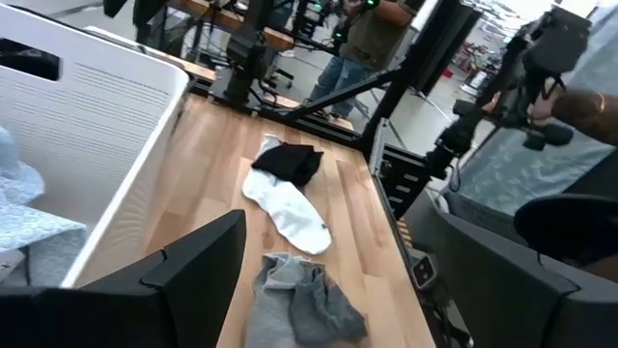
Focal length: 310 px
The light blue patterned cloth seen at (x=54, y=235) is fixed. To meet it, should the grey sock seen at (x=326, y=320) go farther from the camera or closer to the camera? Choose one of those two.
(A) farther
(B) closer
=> B
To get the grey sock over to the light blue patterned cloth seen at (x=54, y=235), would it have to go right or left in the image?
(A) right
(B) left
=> B
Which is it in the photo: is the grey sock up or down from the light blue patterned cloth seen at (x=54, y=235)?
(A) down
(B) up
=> A
